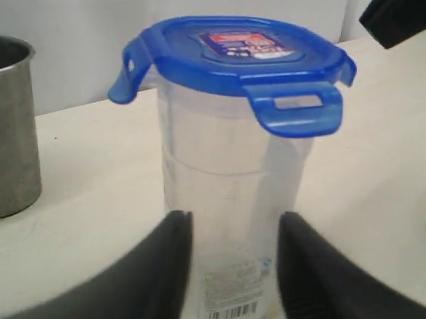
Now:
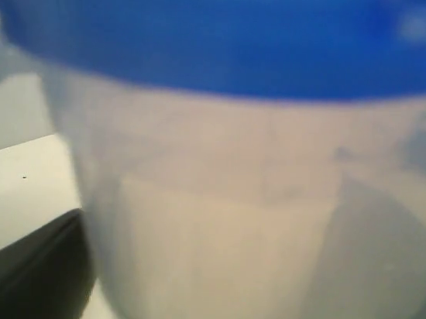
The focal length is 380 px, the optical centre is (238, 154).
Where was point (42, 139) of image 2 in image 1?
[62, 112]
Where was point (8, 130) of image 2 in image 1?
[37, 103]
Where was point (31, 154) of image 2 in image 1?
[55, 122]
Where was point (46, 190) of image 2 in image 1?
[71, 148]
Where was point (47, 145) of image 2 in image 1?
[67, 117]
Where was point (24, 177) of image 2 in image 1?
[53, 139]
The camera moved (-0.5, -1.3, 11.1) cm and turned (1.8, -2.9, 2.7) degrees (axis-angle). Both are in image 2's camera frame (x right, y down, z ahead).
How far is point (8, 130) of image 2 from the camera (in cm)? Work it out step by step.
Same point in image 1: (37, 103)
Lens distortion: small
Corrected for the turn = (37, 103) rotated by (-1.8, 2.9, -2.7) degrees = (60, 125)
Shift in x = 60 - 8 = 52 px
Pixels from centre = 60 - 238 = -178 px
Depth = (focal length * move right - pixels from centre * move ahead) / shift = (380 * (-0.5) - (-178) * 11.1) / 52 = (-190 - (-1975.8)) / 52 = 1785.8 / 52 = 34.3 cm
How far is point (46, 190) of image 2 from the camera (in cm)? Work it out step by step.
Same point in image 1: (71, 148)
Lens distortion: small
Corrected for the turn = (71, 148) rotated by (-1.8, 2.9, -2.7) degrees = (94, 167)
Shift in x = 94 - 46 = 48 px
Pixels from centre = 94 - 238 = -144 px
Depth = (focal length * move right - pixels from centre * move ahead) / shift = (380 * (-0.5) - (-144) * 11.1) / 48 = (-190 - (-1598.4)) / 48 = 1408.4 / 48 = 29.3 cm
